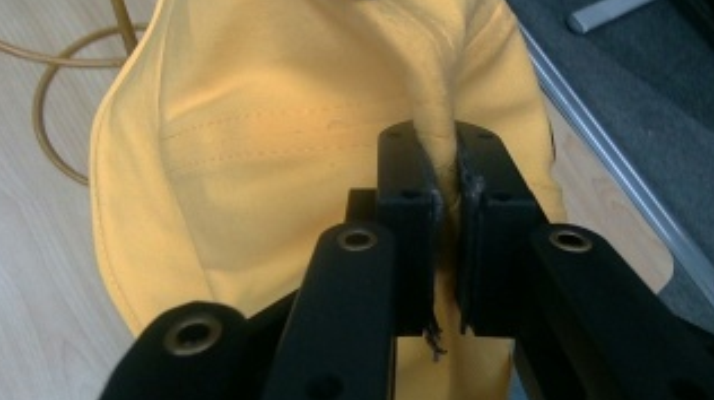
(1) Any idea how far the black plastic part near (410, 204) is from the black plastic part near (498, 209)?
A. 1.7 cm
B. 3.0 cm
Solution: A. 1.7 cm
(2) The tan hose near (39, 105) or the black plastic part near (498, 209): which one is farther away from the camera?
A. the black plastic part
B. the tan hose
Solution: B. the tan hose
